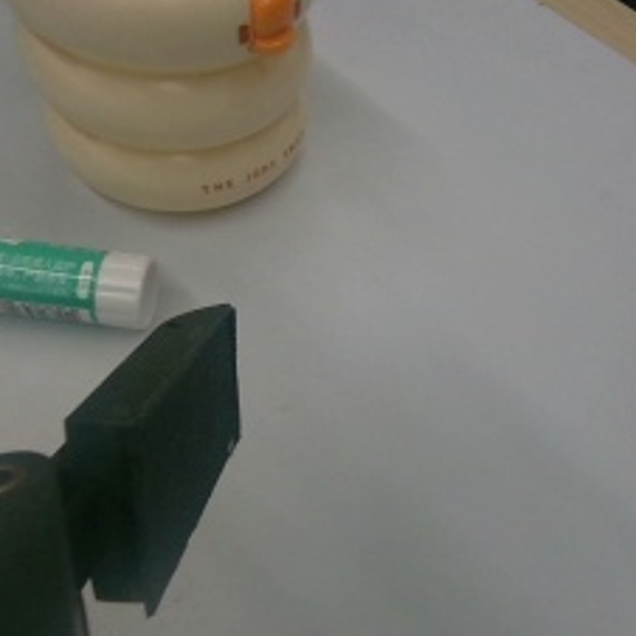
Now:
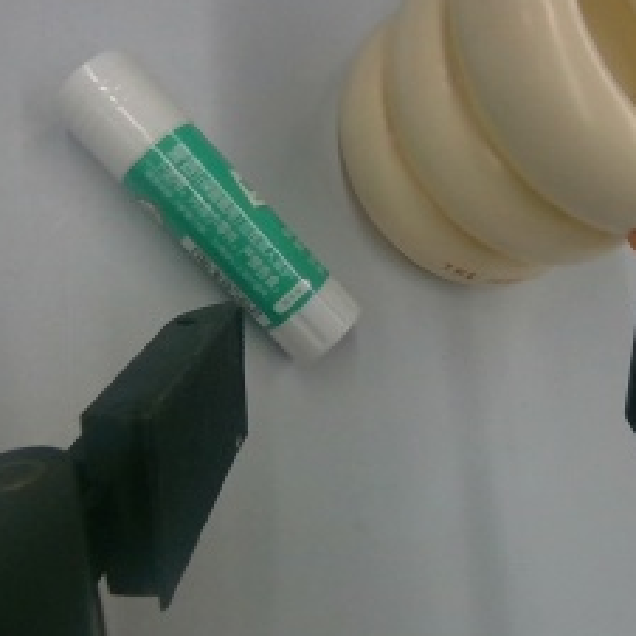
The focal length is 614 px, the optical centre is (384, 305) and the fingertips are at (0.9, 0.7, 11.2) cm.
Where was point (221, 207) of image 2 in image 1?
out of view
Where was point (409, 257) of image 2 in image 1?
[181, 209]
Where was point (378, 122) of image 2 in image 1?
[72, 133]
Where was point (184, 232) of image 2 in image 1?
out of view
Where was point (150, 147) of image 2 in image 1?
out of view
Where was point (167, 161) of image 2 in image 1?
out of view
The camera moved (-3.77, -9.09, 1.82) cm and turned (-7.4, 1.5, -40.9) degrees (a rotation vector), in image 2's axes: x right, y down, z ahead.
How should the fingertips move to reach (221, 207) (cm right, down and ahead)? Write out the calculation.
Same point in image 1: out of view, so can't triangulate
Depth by eye ≈ 16.1 cm
Right of the camera = (x − centre x) × depth / focal length = (221 − 384) × 16.1 / 614 = -4.3 cm
Down from the camera = (y − centre y) × depth / focal length = (207 − 305) × 16.1 / 614 = -2.6 cm
Offset = (right, down, depth) − fingertips = (-4.3, -2.6, 16.1) − (0.9, 0.7, 11.2) = (-5.2, -3.3, 4.9) cm
If I closed now, would that point be between the fingertips? no
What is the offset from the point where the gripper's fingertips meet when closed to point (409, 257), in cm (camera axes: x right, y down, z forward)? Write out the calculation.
Same point in image 1: (181, 209)
Lens distortion: small
Without the rotation = (181, 209) rotated by (7.4, -1.5, 40.9) degrees = (302, 9)
Disparity in y = 9 − 257 = -248 px
Pixels from centre = 9 − 305 = -296 px
Depth = (focal length × move down − pixels from centre × move ahead) / disparity = (614 × (-9.09) − (-296) × 1.82) / (-248) = (-5581.26 − (-538.72)) / (-248) = -5042.54 / (-248) = 20.3 cm
Right of the camera = (x − centre x) × depth / focal length = (409 − 384) × 20.3 / 614 = 0.8 cm
Down from the camera = (y − centre y) × depth / focal length = (257 − 305) × 20.3 / 614 = -1.6 cm
Offset = (right, down, depth) − fingertips = (0.8, -1.6, 20.3) − (0.9, 0.7, 11.2) = (-0.1, -2.3, 9.1) cm
If I closed now, would that point be between the fingertips? no
